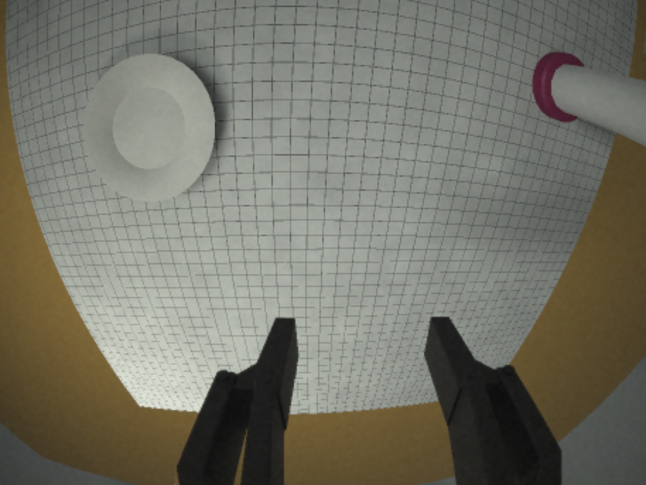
Does the plate seen at column 149, row 127 appear on the right-hand side relative to the gripper? True or false?
False
Looking at the gripper, is point column 122, row 226 off to its left or its right? Tell me briefly.
Left, I think.
Suppose you drive the end effector forward by 10 centimetres. Would you still come up short of point column 122, row 226? True or false?
True
point column 542, row 177 less than 80 centimetres from the end effector fingertips
True or false?
True
Determine the vertical component, in the gripper camera image, of the plate seen at column 149, row 127's offset from the gripper's pointing line. [cm] Tell me briefly.
Target offset 11.3 centimetres up.
how far do the fingers have to go forward to get to the plate seen at column 149, row 127
[cm] Tell me briefly.
Estimated 18.7 centimetres.
